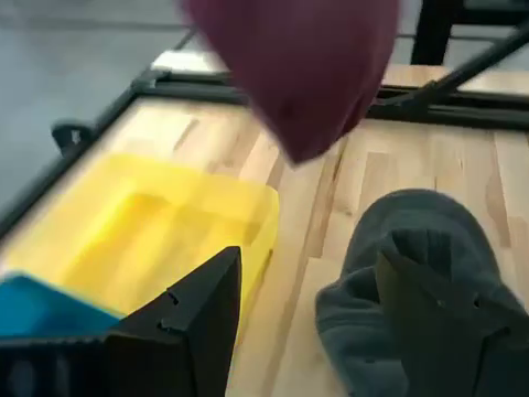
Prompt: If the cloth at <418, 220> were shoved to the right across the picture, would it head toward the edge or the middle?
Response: The edge.

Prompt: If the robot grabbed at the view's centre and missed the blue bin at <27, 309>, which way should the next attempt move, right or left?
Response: Left.

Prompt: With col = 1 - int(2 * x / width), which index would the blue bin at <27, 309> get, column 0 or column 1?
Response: Column 1.

